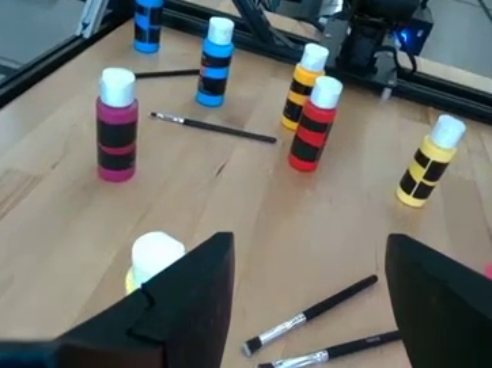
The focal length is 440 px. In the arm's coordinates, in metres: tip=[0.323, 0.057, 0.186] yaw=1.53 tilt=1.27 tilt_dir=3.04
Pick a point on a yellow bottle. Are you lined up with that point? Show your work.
Yellow bottle: pixel (436, 148)
Spot straight below the gripper: below the image
Offset right in the image ≈ 0.175 m
Offset up in the image ≈ 0.276 m
Image right, in the arm's axes = (cos(yaw), sin(yaw)) = (cos(1.53), sin(1.53)) = (0.041, 0.999)
Image up, in the arm's axes = (-sin(yaw), cos(yaw)) = (-0.999, 0.041)
Move = offset right * image right + offset up * image up = 0.175 * (0.041, 0.999) + 0.276 * (-0.999, 0.041) = (-0.269, 0.186) m
New position = tip + move = (0.323, 0.057) + (-0.269, 0.186) = (0.054, 0.243) m
Length of the move = sqrt((-0.269)^2 + 0.186^2) = 0.327 m
Lined up (within 0.02 m)? 0.327 >= 0.02, so no
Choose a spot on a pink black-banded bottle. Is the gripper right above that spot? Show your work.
Pink black-banded bottle: pixel (117, 103)
Spot straight below the gripper: below the image
Offset right in the image ≈ -0.115 m
Offset up in the image ≈ 0.239 m
Image right, in the arm's axes = (cos(yaw), sin(yaw)) = (cos(1.53), sin(1.53)) = (0.041, 0.999)
Image up, in the arm's axes = (-sin(yaw), cos(yaw)) = (-0.999, 0.041)
Move = offset right * image right + offset up * image up = -0.115 * (0.041, 0.999) + 0.239 * (-0.999, 0.041) = (-0.243, -0.105) m
New position = tip + move = (0.323, 0.057) + (-0.243, -0.105) = (0.080, -0.048) m
Length of the move = sqrt((-0.243)^2 + (-0.105)^2) = 0.265 m
Lined up (within 0.02 m)? 0.265 >= 0.02, so no
